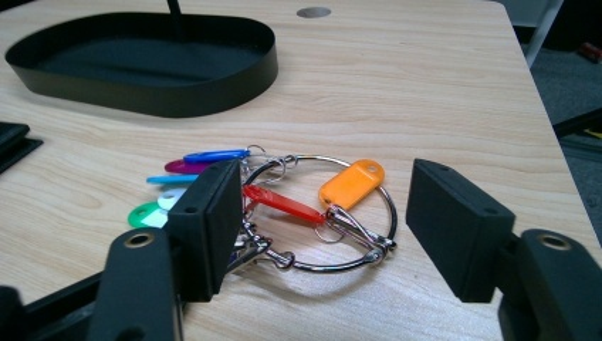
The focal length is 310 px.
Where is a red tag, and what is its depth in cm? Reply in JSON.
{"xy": [281, 203], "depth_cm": 16.0}
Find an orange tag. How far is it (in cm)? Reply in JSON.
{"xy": [351, 183], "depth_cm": 18.4}
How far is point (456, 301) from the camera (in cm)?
14.0
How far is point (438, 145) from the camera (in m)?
0.218
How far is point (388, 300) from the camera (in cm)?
14.2
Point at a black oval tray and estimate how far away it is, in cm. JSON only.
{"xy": [148, 93], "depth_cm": 24.9}
